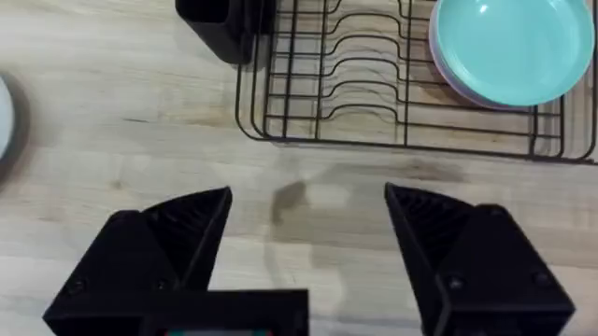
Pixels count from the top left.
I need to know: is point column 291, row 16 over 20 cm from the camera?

yes

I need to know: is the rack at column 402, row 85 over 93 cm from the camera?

no

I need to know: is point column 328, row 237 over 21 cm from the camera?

yes

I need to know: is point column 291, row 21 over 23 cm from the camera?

yes

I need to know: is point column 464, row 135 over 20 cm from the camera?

yes

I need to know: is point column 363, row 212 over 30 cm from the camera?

yes

